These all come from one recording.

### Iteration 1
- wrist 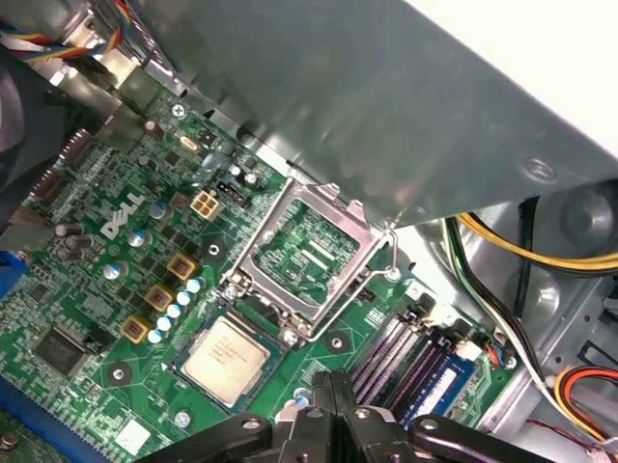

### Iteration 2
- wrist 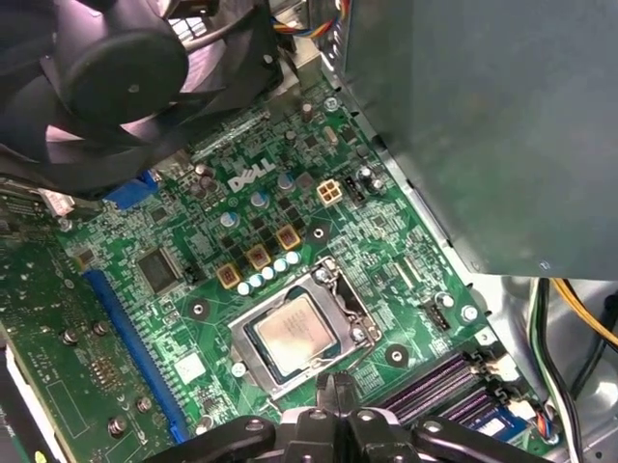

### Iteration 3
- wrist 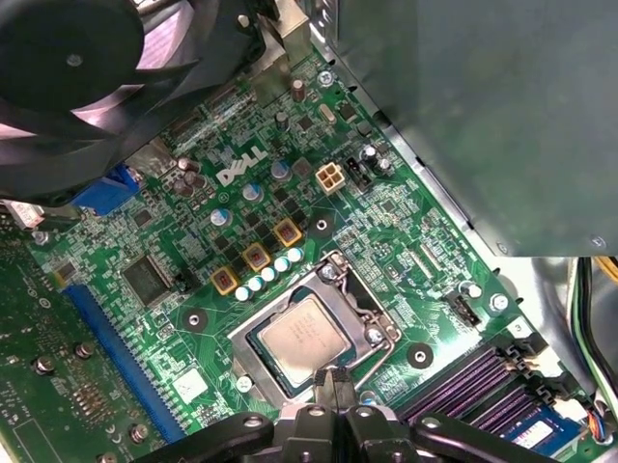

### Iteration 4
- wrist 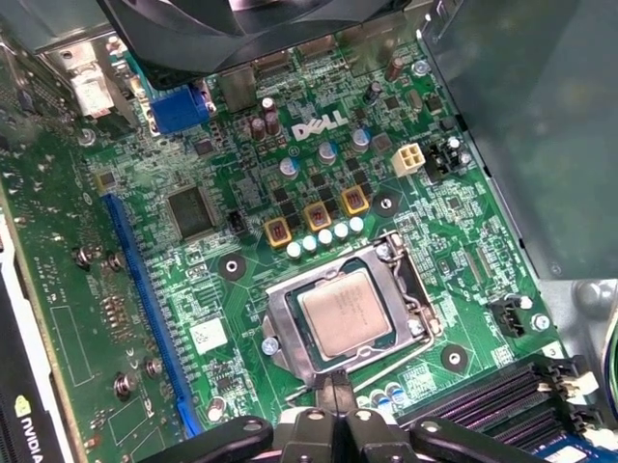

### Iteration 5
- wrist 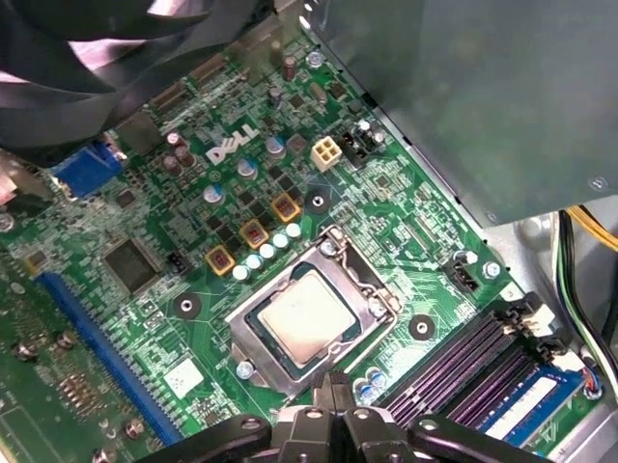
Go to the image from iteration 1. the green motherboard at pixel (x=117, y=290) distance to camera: 185 mm.
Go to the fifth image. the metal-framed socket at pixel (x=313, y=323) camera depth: 167 mm.
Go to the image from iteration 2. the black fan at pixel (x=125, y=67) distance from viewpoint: 102 mm.
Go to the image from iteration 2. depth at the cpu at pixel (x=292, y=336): 193 mm.
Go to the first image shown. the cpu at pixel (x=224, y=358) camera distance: 179 mm.
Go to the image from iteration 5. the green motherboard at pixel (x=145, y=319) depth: 167 mm.
